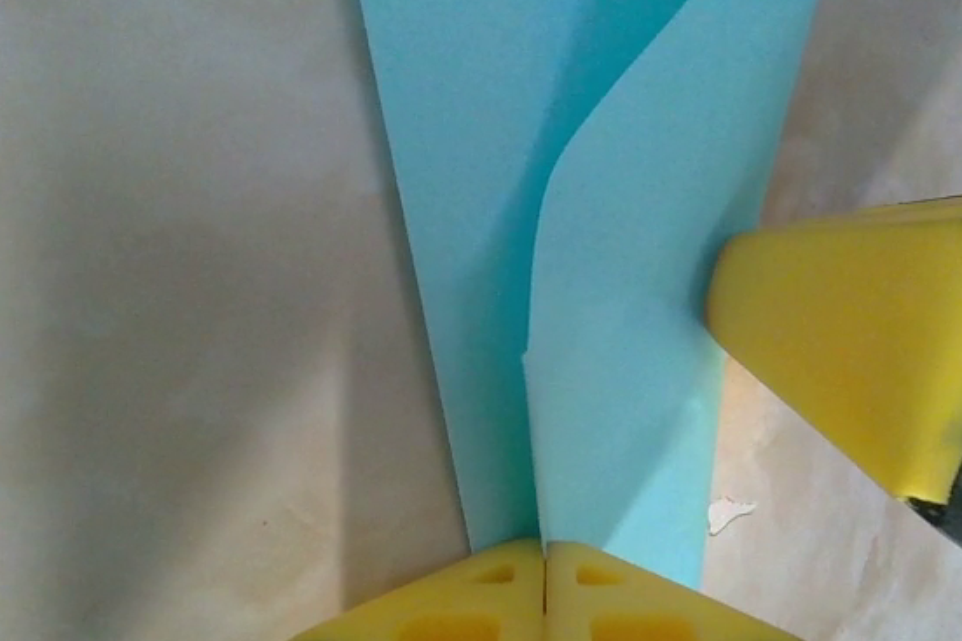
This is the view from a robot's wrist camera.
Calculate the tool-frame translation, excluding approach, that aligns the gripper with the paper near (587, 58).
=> right by 0.5 cm, up by 6.4 cm
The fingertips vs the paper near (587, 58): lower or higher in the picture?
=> lower
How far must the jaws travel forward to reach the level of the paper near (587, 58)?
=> approx. 2.1 cm
